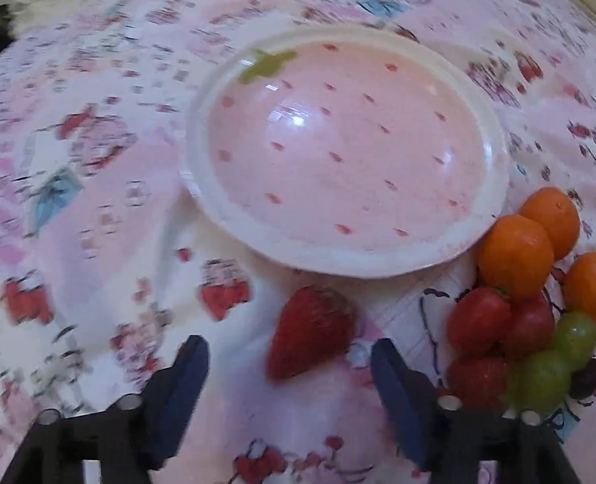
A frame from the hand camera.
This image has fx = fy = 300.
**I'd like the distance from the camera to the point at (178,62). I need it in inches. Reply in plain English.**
Along the camera's viewing axis, the point at (178,62) is 8.0 in out.

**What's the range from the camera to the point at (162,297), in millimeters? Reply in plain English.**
The estimated depth of the point at (162,297) from the camera is 146 mm.

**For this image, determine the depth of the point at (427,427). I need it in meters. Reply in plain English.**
From the lens, the point at (427,427) is about 0.064 m away.

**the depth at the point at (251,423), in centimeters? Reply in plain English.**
The z-distance from the camera to the point at (251,423) is 11.5 cm.

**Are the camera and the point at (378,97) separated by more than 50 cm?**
no

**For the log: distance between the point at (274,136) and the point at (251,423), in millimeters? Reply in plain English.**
The point at (251,423) lies at a distance from the point at (274,136) of about 164 mm.

